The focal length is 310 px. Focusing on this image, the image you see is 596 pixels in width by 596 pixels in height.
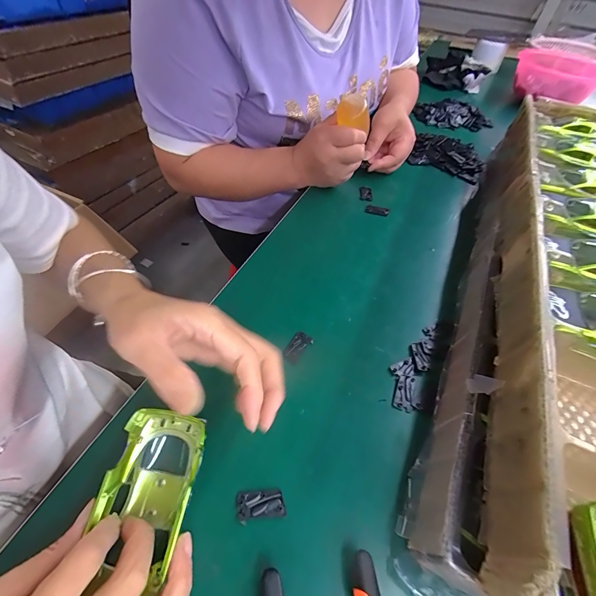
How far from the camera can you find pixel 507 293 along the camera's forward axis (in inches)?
10.35

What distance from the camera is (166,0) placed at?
380 millimetres

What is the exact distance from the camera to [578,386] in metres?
0.230

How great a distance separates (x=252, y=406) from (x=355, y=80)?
1.745 feet

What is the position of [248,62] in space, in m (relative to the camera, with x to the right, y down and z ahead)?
(-0.066, -0.311, 0.410)

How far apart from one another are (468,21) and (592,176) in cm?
150.8

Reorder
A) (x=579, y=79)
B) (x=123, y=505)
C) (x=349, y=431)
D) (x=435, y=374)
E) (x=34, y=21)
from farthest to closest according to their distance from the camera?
(x=34, y=21), (x=579, y=79), (x=435, y=374), (x=349, y=431), (x=123, y=505)

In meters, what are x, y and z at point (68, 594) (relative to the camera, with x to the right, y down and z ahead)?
(-0.110, 0.142, 0.149)

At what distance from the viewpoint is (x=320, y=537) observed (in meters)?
0.214

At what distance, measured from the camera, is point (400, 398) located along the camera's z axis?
27.7 centimetres

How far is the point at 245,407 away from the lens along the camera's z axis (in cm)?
19.3

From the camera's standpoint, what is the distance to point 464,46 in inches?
39.11

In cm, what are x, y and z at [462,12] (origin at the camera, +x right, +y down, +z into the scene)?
(70.3, -122.0, 132.7)

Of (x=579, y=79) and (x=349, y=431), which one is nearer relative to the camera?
(x=349, y=431)

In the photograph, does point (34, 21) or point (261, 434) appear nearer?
point (261, 434)

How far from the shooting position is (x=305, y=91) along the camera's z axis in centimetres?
46.5

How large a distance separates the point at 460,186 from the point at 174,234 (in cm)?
126.4

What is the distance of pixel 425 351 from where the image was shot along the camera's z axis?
30.6cm

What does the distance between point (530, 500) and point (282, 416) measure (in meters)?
0.169

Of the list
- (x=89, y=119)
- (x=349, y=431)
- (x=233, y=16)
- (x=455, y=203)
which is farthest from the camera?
(x=89, y=119)

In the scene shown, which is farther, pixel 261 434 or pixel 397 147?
pixel 397 147

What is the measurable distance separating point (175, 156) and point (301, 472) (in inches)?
18.43

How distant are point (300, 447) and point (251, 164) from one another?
0.401 metres
